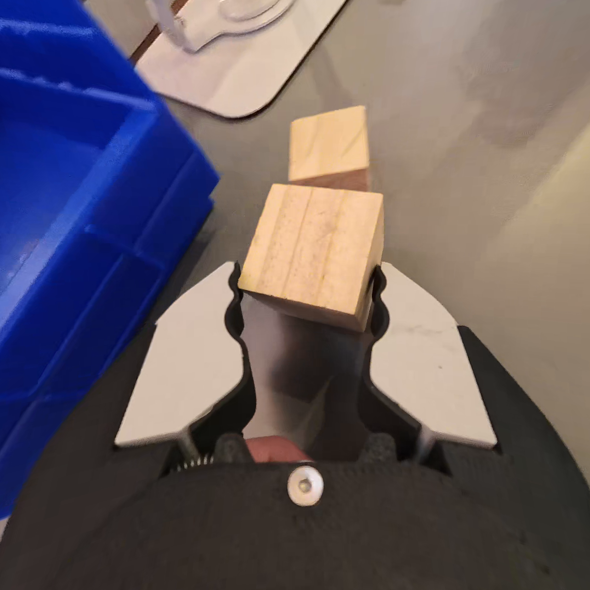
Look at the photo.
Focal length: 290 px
### Please tell me whether the surface at <223, 43> or the surface at <139, 212> is farther from the camera.
When the surface at <223, 43> and the surface at <139, 212> are compared by camera distance, the farther is the surface at <223, 43>.

### distance from camera to the surface at <300, 398>? I need it in centimetres.
The surface at <300, 398> lies at roughly 14.9 centimetres from the camera.

### Is the distance from the camera to the surface at <405, 387> smaller than the distance from the camera to the surface at <152, 4>? Return a boolean.
True

### i need the depth for the surface at <185, 426>
I need it in centimetres.
The camera depth at the surface at <185, 426> is 6.3 centimetres.

### Less than 6 centimetres from the camera: is that where the surface at <557, 200> is? Return a boolean.
False

### The surface at <557, 200> from the surface at <300, 398>, distance? I need it in centimetres.
The direct distance between the surface at <557, 200> and the surface at <300, 398> works out to 16.5 centimetres.

